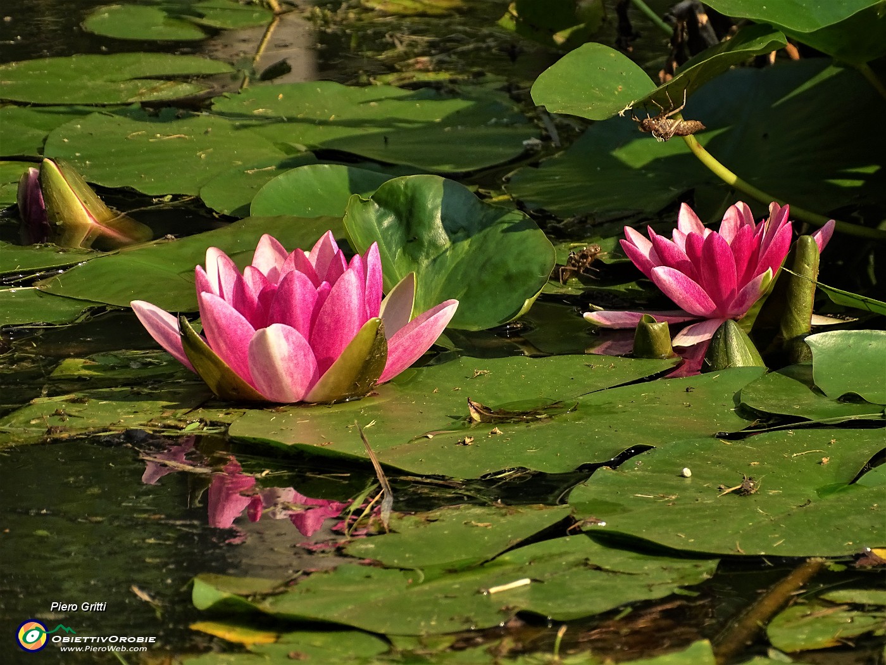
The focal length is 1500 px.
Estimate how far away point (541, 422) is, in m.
0.581
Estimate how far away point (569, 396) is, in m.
0.604
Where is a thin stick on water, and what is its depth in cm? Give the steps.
Position in the image: (381, 480)
Endpoints: (355, 420), (387, 529)
Size in the image = sqrt((387 - 355)^2 + (529 - 420)^2) = 114 px
Actual size ≈ 4.1 cm
Depth = focal length * actual size / size in the image = 1500 * 4.1 / 114 = 53.9 cm
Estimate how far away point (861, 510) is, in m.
0.515
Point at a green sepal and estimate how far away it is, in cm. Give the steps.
Position in the image: (799, 299)
Endpoints: (793, 363), (806, 236)
Size in the image = sqrt((806 - 793)^2 + (363 - 236)^2) = 128 px
Actual size ≈ 5.6 cm
Depth = focal length * actual size / size in the image = 1500 * 5.6 / 128 = 65.6 cm
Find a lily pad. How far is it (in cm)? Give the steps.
Position in the image: (540, 444)
Endpoints: (230, 431), (757, 373)
Size in the image = sqrt((757 - 230)^2 + (431 - 373)^2) = 530 px
Actual size ≈ 20.6 cm
Depth = focal length * actual size / size in the image = 1500 * 20.6 / 530 = 58.3 cm
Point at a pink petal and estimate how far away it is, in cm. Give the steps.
Position in the image: (635, 317)
Endpoints: (585, 319), (697, 316)
Size in the image = sqrt((697 - 585)^2 + (319 - 316)^2) = 112 px
Actual size ≈ 5.1 cm
Depth = focal length * actual size / size in the image = 1500 * 5.1 / 112 = 68.3 cm
